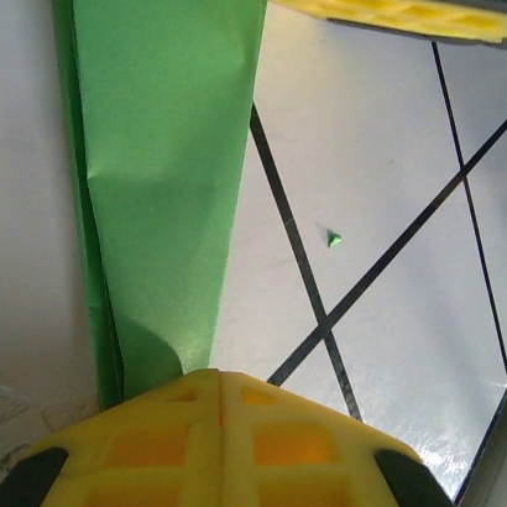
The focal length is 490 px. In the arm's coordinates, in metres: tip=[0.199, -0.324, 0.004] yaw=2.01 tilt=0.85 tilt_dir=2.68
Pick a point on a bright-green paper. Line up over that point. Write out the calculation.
Bright-green paper: at (160, 41)
Where the gripper would land: (198, 393)
Offset right in the image: about -0.012 m
Offset up in the image: about 0.066 m
Image right, in the arm's axes = (cos(yaw), sin(yaw)) = (cos(2.01), sin(2.01)) = (-0.425, 0.905)
Image up, in the arm's axes = (-sin(yaw), cos(yaw)) = (-0.905, -0.425)
Move = offset right * image right + offset up * image up = -0.012 * (-0.425, 0.905) + 0.066 * (-0.905, -0.425) = (-0.055, -0.039) m
Target = tip + move = (0.199, -0.324) + (-0.055, -0.039) = (0.144, -0.363) m
Length of the move = sqrt((-0.055)^2 + (-0.039)^2) = 0.067 m
Lined up to begin with (within 0.02 m)? 0.067 >= 0.02, so no
